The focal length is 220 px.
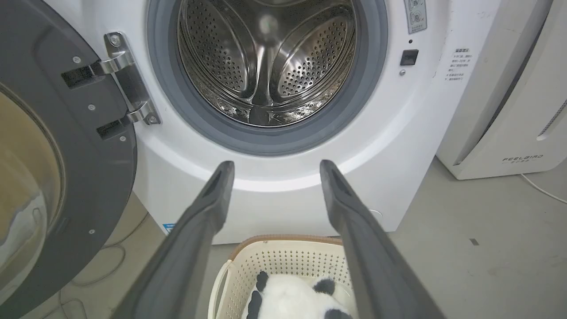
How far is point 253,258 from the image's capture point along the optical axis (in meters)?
0.486

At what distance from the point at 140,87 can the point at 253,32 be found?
0.412 m

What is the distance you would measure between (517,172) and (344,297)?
76.2 cm

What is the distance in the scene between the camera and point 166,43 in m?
0.295

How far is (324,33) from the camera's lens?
63.7 centimetres

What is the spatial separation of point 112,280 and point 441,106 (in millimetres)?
863

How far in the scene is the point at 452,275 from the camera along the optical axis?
0.510 m

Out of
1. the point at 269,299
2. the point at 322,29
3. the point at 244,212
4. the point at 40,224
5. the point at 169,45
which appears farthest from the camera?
the point at 322,29

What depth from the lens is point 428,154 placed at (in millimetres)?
409

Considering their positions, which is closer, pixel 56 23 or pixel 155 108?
pixel 56 23

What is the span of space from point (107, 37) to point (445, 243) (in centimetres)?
84.8

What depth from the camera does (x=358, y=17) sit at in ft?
0.978

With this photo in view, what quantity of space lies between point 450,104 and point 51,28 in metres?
0.543

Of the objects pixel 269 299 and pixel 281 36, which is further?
pixel 281 36

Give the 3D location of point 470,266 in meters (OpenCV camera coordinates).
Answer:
(0.482, 0.283, 0.522)

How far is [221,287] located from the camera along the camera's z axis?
432 mm

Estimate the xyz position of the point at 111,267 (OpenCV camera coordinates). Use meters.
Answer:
(-0.481, 0.320, 0.595)

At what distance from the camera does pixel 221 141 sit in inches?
15.75

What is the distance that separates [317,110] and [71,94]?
381 mm

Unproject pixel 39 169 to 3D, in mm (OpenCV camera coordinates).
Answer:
(-264, 16, 223)

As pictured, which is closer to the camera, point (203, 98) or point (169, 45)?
point (169, 45)

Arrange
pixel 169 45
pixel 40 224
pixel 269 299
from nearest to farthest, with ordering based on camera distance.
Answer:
pixel 40 224
pixel 169 45
pixel 269 299

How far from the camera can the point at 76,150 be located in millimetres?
271
